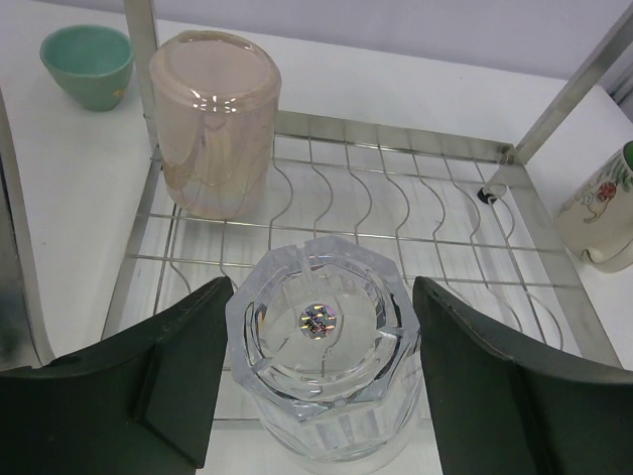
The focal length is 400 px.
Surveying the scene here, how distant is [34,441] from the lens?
0.177 ft

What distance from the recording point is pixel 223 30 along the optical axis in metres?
0.593

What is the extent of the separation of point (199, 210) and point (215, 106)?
104mm

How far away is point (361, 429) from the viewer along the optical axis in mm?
130

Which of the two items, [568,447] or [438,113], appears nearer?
[568,447]

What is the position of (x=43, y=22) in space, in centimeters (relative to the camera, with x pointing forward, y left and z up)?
(51.6, 35.9, 28.3)

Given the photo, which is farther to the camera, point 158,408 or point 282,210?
point 282,210

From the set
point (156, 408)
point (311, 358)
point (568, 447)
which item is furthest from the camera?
point (311, 358)

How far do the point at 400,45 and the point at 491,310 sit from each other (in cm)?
47.2

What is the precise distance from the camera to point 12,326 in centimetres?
14.8

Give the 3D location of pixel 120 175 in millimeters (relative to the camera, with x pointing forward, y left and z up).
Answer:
(395, 197, 62)

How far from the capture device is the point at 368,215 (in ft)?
1.391

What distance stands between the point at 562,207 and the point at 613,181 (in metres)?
0.074

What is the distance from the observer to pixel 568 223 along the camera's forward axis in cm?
45.3

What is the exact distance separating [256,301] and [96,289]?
0.247m

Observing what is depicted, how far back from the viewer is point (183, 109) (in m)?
0.245

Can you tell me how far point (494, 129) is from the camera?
0.573 meters
